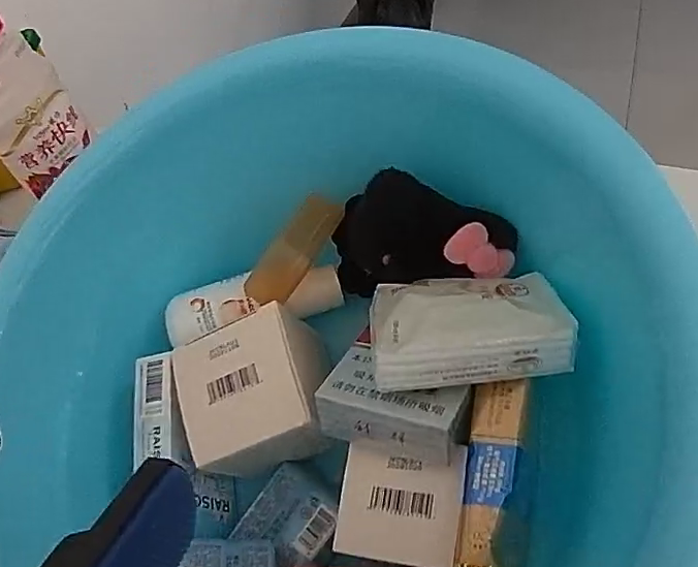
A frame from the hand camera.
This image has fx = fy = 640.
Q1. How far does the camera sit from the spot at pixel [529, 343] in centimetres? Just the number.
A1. 21.5

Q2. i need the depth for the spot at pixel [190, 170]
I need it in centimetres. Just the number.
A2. 28.6

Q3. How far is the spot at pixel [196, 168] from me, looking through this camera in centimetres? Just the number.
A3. 28.6

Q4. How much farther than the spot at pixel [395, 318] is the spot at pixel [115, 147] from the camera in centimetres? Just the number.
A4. 4.7

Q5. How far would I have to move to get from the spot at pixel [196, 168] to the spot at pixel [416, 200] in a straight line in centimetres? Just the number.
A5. 10.5

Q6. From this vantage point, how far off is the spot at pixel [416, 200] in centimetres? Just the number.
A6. 25.4

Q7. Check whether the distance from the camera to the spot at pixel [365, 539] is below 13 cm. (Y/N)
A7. N

